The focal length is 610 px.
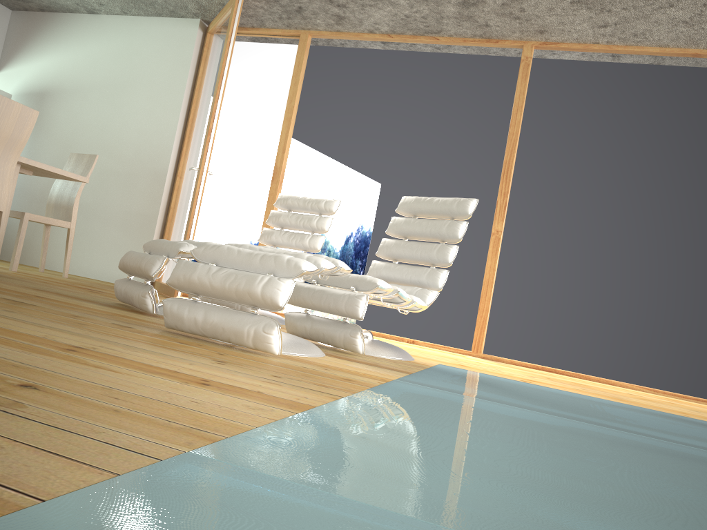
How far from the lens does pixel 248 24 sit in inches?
212

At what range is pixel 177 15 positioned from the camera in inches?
216

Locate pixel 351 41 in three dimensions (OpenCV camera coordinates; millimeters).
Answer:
(-15, -1737, 5169)

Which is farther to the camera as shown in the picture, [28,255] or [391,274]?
[28,255]

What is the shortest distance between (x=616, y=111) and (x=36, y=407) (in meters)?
4.41

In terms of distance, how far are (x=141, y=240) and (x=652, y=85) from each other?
14.0 ft

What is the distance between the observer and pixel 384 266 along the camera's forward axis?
3638 millimetres

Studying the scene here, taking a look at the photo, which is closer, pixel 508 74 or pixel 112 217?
pixel 508 74

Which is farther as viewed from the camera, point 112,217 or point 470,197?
point 112,217

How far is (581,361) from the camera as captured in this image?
4329 mm

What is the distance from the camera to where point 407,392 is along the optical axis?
6.70ft

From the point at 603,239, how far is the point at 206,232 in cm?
1980

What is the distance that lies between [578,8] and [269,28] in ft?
8.55

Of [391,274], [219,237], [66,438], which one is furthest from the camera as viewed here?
[219,237]

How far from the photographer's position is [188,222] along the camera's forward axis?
4628 millimetres

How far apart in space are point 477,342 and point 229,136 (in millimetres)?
20141

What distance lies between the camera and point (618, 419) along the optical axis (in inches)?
93.3

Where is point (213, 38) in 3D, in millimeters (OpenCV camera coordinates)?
(-1203, -1793, 5265)

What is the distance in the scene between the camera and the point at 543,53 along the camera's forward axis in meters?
4.69

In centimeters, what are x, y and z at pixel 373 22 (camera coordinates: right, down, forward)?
(16, -179, 489)

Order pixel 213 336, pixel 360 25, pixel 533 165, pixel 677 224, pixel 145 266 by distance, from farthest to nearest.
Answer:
pixel 360 25 > pixel 533 165 > pixel 677 224 > pixel 145 266 > pixel 213 336

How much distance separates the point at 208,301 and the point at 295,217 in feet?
3.29

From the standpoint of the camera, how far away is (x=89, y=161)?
16.3 ft
